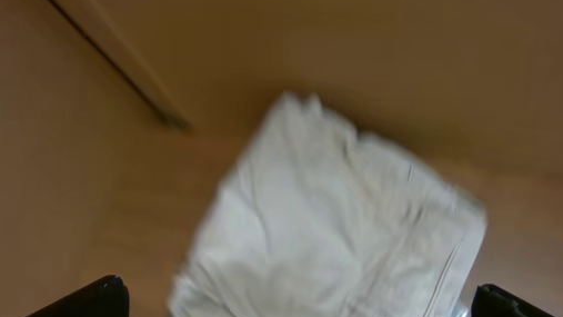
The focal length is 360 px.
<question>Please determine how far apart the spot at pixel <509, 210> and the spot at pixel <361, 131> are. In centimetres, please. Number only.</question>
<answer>21.0</answer>
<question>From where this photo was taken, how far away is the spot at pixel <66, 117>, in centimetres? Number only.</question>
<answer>44.7</answer>
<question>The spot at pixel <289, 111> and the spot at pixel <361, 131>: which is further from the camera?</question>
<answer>spot at pixel <361, 131></answer>
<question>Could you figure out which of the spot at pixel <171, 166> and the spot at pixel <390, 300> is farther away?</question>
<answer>spot at pixel <171, 166></answer>
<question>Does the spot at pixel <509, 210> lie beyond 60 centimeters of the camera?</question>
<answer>no</answer>
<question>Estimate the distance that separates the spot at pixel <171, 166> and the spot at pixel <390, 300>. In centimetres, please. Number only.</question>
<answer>35.8</answer>
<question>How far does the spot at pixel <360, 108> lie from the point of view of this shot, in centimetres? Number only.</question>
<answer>40.5</answer>
